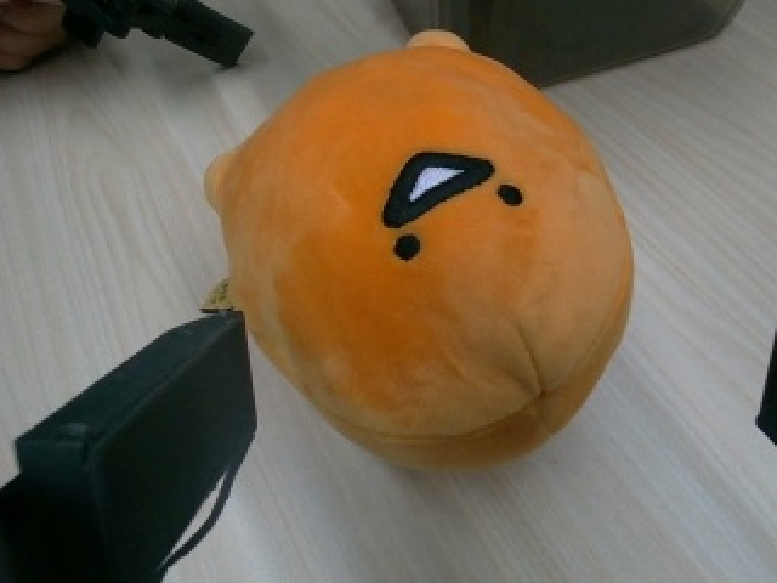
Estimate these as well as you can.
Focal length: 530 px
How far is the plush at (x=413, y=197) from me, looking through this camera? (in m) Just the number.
0.123
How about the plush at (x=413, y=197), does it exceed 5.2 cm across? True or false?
True
